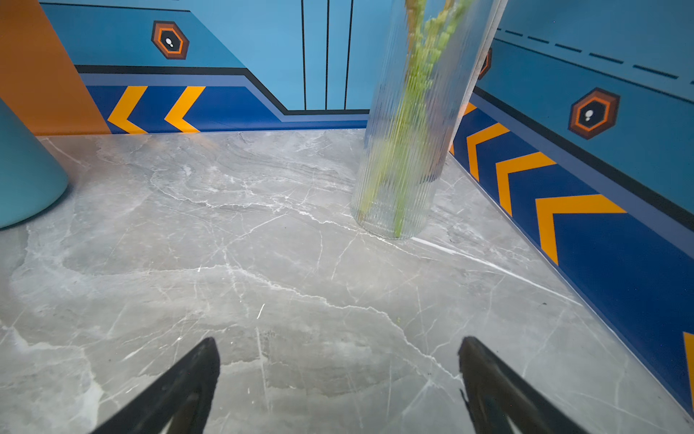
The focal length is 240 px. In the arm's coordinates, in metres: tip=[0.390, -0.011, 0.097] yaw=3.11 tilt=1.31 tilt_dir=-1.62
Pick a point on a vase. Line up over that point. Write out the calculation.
Vase: at (439, 39)
Going straight down, the gripper lands at: (328, 406)
Offset right in the picture ≈ 0.069 m
Offset up in the picture ≈ 0.162 m
Picture right, in the arm's axes = (cos(yaw), sin(yaw)) = (cos(3.11), sin(3.11)) = (-1.000, 0.032)
Picture up, in the arm's axes = (-sin(yaw), cos(yaw)) = (-0.032, -1.000)
Move = offset right × picture right + offset up × picture up = 0.069 × (-1.000, 0.032) + 0.162 × (-0.032, -1.000) = (-0.074, -0.160) m
Target = tip + move = (0.390, -0.011) + (-0.074, -0.160) = (0.316, -0.171) m
Length of the move = √((-0.074)² + (-0.160)²) = 0.176 m
Lined up before the move (within 0.02 m)? 0.176 ≥ 0.02, so no
